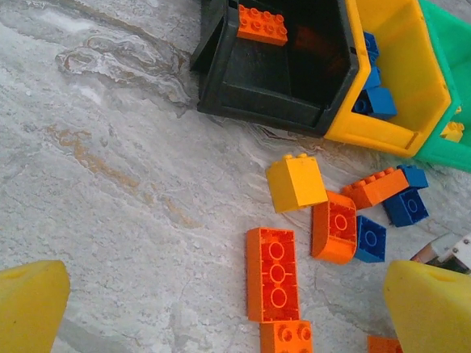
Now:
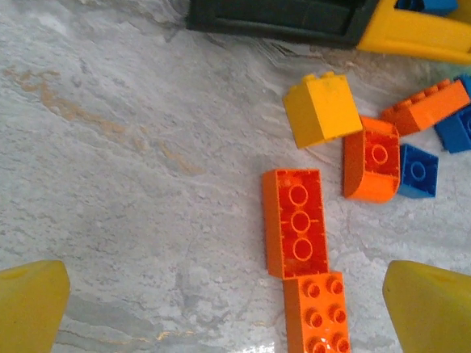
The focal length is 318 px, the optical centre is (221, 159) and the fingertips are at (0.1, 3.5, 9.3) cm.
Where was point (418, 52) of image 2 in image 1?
[369, 144]
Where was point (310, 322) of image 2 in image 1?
out of view
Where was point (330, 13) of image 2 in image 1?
[304, 110]
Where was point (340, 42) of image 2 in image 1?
[311, 131]
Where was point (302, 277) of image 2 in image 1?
[278, 322]
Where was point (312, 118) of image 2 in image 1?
[289, 188]
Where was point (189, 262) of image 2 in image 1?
[182, 304]
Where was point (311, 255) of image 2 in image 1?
[285, 303]
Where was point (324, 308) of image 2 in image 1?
out of view
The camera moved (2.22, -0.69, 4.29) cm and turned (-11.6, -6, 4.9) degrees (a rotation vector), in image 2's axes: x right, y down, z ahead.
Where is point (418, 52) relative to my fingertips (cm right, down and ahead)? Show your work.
In image 1: (369, 144)
Lens distortion: small
Without the rotation = (369, 144) rotated by (11.6, 6, -4.9) degrees = (413, 60)
Shift in y = 60 - 52 = 8 px, too small to triangulate
Depth by eye: about 23.2 cm
Right of the camera: about 14.6 cm
Down from the camera: about -8.0 cm
From the fingertips = (right, down, depth) - fingertips = (14.6, -8.0, 23.2) - (0.1, 3.5, 9.3) = (14.5, -11.5, 13.9) cm
Between the fingers? no
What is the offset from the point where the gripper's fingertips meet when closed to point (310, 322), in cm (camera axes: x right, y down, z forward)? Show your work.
In image 1: out of view, so can't triangulate
Depth by eye: about 18.0 cm
Right of the camera = (x - centre x) * depth / focal length = (310 - 221) * 18.0 / 318 = 5.0 cm
Down from the camera = (y - centre y) * depth / focal length = (322 - 159) * 18.0 / 318 = 9.2 cm
From the fingertips = (right, down, depth) - fingertips = (5.0, 9.2, 18.0) - (0.1, 3.5, 9.3) = (4.9, 5.7, 8.7) cm
Between the fingers? no
